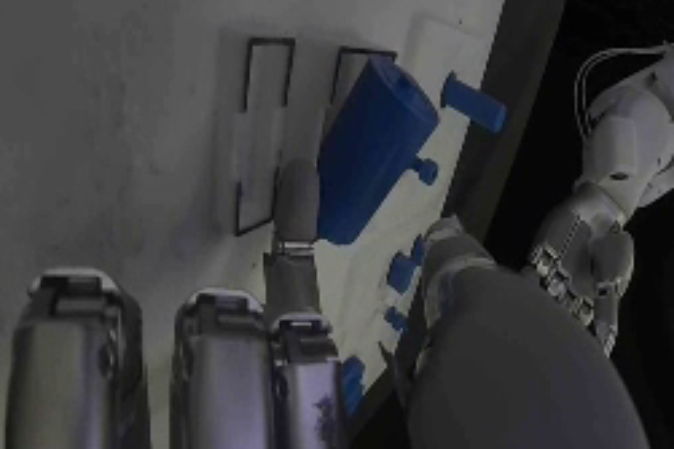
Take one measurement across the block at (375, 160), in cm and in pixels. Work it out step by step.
Physical size: about 3.3 cm
Edge pixels: (327, 132), (401, 176)
Apparent size = sqrt((401 - 327)^2 + (176 - 132)^2) = 86 px
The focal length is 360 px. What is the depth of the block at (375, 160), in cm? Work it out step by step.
Depth = focal length * physical size / apparent size = 360 * 3.3 / 86 = 13.8 cm
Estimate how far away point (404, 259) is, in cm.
28.5
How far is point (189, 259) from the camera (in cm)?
12.2
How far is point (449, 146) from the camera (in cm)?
29.8
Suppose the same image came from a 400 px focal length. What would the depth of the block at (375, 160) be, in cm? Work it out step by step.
Depth = focal length * physical size / apparent size = 400 * 3.3 / 86 = 15.3 cm
